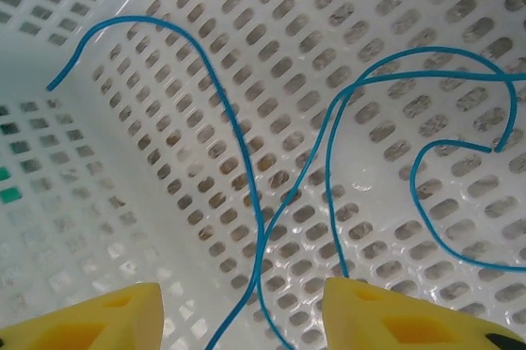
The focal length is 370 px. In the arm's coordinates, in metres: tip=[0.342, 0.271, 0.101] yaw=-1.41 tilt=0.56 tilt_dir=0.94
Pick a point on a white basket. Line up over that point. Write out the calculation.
White basket: at (120, 165)
Where the gripper would land: (310, 228)
Error right in the picture ~ -0.097 m
Error up in the picture ~ 0.027 m
Picture right, in the arm's axes = (cos(yaw), sin(yaw)) = (cos(-1.41), sin(-1.41)) = (0.160, -0.987)
Picture up, in the arm's axes = (-sin(yaw), cos(yaw)) = (0.987, 0.160)
Move = error right * picture right + error up * picture up = -0.097 * (0.160, -0.987) + 0.027 * (0.987, 0.160) = (0.011, 0.100) m
New position = tip + move = (0.342, 0.271) + (0.011, 0.100) = (0.353, 0.371) m
Distance to move = sqrt(0.011**2 + 0.100**2) = 0.101 m
Lined up before moving (within 0.02 m)? 0.101 >= 0.02, so no
